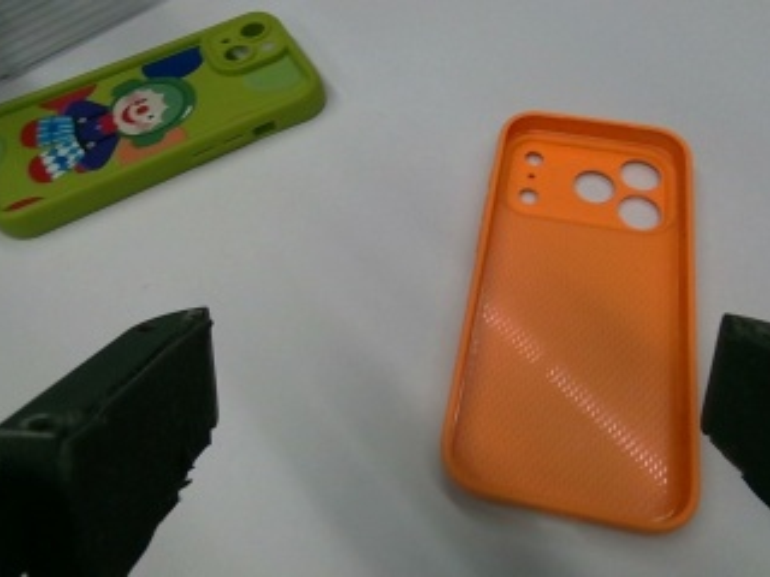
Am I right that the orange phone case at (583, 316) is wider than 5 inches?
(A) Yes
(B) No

B

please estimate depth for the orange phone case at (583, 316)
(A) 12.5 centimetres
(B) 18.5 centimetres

B

